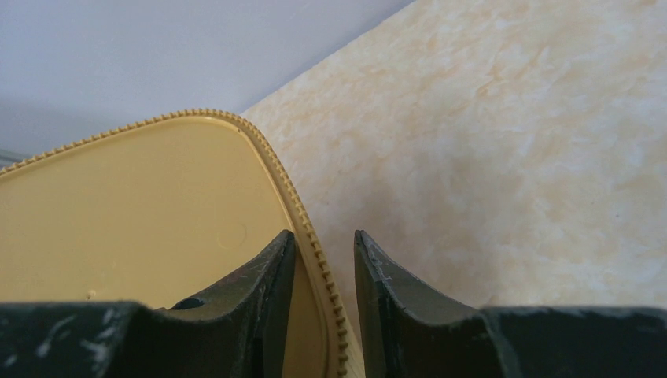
Input: Work out how much farther the surface at (502,120) lies from the camera than the surface at (240,205) does.
1) 181 mm
2) 93 mm
Output: 1) 181 mm
Input: How far do you reckon the surface at (240,205) is from the surface at (568,270)?
1) 397 mm
2) 556 mm
3) 779 mm
4) 283 mm
Output: 4) 283 mm
Input: Work out how far the surface at (449,242) is from the camera's viewpoint.
1) 360 mm
2) 165 mm
3) 75 mm
4) 788 mm
Output: 1) 360 mm
Input: If I'm looking through this camera, how far away is the surface at (470,212)?
1) 354 mm
2) 1244 mm
3) 189 mm
4) 664 mm
Output: 1) 354 mm
Input: Give me the range from the camera to the surface at (568,270).
1) 841 mm
2) 291 mm
3) 495 mm
4) 171 mm
Output: 2) 291 mm
Input: whether the surface at (576,67) is farther from the viewer than the surface at (43,64)
1) Yes
2) No
Output: 2) No
